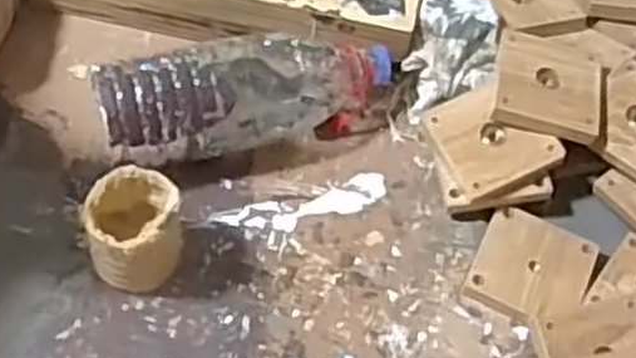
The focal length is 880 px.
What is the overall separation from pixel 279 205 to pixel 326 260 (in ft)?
0.196

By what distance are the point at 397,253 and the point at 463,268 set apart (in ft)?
0.171

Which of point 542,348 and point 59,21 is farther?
point 59,21

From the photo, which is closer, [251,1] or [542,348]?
[542,348]

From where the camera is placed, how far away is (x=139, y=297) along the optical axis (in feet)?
2.116

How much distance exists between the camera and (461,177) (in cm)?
68.7

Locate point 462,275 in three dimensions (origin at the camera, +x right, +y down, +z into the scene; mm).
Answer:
(111, 74, 688)

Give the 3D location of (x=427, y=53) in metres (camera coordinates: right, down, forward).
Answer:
(0.090, -0.104, 0.732)

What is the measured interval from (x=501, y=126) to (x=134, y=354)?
33.1 cm

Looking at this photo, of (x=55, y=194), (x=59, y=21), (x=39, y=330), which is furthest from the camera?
(x=59, y=21)

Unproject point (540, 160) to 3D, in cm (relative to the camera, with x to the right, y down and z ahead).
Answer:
(17.2, -1.5, 69.4)

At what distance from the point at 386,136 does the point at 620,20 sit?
25.4cm

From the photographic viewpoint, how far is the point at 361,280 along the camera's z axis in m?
0.676

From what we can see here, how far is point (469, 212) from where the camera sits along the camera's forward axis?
28.22 inches

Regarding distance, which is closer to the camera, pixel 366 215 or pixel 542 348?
pixel 542 348

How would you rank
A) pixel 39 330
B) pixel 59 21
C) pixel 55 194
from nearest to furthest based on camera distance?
pixel 39 330 → pixel 55 194 → pixel 59 21

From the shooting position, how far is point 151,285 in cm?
64.9

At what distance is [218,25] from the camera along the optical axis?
2.444 ft

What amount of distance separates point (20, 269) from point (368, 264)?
262 millimetres

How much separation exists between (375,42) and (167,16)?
181mm

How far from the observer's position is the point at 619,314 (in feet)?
2.139

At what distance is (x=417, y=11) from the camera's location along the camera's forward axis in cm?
72.9

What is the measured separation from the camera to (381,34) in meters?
0.728
